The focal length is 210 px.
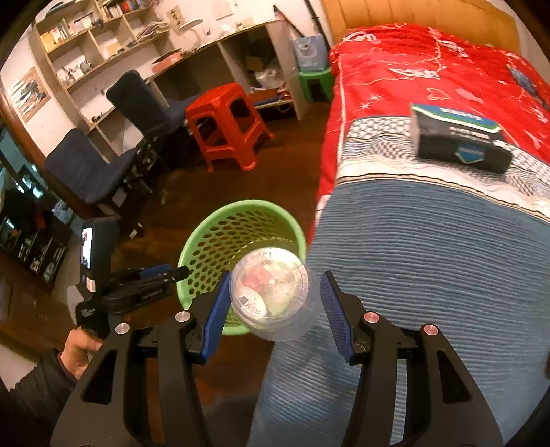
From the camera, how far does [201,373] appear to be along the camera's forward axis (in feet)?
2.036

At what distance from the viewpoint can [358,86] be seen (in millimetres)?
458

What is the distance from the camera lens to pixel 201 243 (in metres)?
0.456

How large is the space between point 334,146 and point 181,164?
4.870ft

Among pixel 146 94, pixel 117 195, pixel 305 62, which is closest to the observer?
pixel 146 94

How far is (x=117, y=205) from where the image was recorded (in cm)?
100.8

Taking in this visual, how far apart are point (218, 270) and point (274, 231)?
6.79 inches

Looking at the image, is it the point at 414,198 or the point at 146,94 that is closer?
the point at 414,198

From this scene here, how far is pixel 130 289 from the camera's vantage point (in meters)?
0.175

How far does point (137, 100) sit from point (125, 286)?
1.308m

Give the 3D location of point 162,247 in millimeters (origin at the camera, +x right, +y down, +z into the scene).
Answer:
(-644, 142, 1069)

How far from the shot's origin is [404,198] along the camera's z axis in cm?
21.4

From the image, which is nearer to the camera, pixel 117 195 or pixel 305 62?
pixel 305 62

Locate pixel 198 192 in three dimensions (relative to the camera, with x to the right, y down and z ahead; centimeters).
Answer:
(-48.8, -18.5, 124.5)

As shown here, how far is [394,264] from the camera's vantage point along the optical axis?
0.590 ft

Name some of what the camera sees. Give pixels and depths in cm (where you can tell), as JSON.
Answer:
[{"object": "basket", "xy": [213, 237], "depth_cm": 47.4}, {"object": "black box", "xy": [460, 141]}, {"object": "blue striped blanket", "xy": [429, 258], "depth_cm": 16.3}, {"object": "clear lidded plastic cup", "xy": [271, 289]}, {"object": "red quilt", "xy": [395, 79], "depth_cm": 40.6}]

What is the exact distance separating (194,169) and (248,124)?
1.682ft

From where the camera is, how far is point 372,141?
0.309 m
